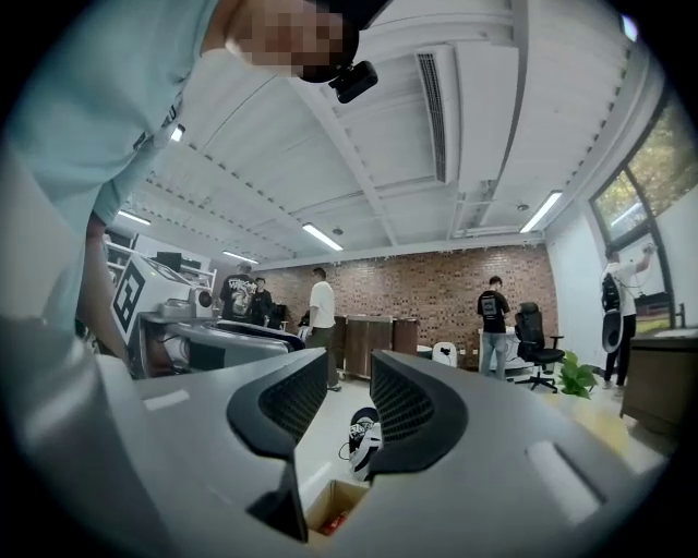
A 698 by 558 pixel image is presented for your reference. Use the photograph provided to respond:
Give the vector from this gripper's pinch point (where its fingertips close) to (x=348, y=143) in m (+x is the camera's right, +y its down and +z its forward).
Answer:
(0.009, -1.429, 1.386)

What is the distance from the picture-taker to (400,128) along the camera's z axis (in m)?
1.323

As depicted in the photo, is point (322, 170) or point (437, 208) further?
point (437, 208)

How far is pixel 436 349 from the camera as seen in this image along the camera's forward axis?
98.79 inches

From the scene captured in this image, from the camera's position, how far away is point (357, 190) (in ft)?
7.719

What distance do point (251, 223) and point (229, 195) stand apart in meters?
1.035

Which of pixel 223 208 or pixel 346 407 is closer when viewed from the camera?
pixel 346 407

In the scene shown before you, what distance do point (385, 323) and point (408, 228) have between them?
6.842ft

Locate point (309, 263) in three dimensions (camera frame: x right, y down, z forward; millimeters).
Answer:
(-1140, -258, 4711)

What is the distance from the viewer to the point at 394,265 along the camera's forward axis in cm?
364.4

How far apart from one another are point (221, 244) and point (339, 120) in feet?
16.471

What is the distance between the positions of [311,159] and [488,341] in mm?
3636

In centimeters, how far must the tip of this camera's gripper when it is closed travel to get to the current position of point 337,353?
271.9

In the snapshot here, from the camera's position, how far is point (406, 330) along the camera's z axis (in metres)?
2.101

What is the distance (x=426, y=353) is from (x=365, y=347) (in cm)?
116.3

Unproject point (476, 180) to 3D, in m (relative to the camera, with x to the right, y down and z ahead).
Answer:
(1.453, -1.044, 1.445)

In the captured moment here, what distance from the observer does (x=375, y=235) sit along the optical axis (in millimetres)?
3714

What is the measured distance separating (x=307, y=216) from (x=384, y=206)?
1.488 meters

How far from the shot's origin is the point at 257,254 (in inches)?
203.63

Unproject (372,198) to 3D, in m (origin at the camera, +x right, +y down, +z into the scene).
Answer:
(0.354, -1.073, 2.277)

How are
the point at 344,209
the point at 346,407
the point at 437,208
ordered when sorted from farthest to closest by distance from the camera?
the point at 344,209
the point at 437,208
the point at 346,407

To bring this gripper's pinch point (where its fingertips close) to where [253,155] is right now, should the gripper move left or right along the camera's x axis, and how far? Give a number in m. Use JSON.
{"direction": "left", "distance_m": 1.194}

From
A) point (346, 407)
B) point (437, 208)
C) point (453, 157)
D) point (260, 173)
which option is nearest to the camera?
point (453, 157)

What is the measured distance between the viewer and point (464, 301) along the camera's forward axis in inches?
111.41

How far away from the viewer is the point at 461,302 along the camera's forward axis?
111.98 inches

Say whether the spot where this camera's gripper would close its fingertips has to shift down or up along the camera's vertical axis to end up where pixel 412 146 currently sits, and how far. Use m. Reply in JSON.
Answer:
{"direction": "up", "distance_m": 1.468}
